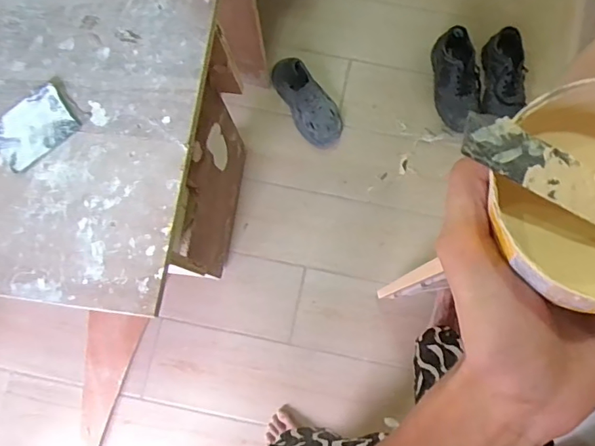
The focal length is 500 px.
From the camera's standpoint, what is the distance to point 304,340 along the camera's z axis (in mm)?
1264

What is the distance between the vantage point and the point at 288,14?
1490 mm

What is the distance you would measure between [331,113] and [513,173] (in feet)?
3.826

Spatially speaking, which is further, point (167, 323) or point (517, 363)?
point (167, 323)

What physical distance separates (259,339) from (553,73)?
103.9 cm

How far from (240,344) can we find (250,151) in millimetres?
511

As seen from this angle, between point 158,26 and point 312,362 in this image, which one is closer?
point 158,26

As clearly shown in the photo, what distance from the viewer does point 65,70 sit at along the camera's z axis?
0.735 metres

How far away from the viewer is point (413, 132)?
134.3 cm

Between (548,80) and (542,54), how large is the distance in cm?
9.6

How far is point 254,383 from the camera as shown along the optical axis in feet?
4.061

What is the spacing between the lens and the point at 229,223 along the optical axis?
1289mm

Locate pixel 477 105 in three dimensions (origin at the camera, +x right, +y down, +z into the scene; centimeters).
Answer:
(48.0, -31.2, 132.3)

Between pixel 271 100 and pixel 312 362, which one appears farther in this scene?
pixel 271 100

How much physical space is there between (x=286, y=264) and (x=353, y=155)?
13.65 inches

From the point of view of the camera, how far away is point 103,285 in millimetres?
661

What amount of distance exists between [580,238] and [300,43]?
4.418 feet

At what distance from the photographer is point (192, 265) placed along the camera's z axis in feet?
2.699

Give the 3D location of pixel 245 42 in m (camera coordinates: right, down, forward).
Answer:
(-0.126, -0.435, 1.221)

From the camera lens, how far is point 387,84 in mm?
1355

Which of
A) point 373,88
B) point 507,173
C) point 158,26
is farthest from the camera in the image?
point 373,88

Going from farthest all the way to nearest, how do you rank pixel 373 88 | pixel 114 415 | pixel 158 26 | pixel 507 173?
pixel 373 88 → pixel 114 415 → pixel 158 26 → pixel 507 173

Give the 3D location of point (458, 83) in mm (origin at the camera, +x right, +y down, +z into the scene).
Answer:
(424, -366, 1304)
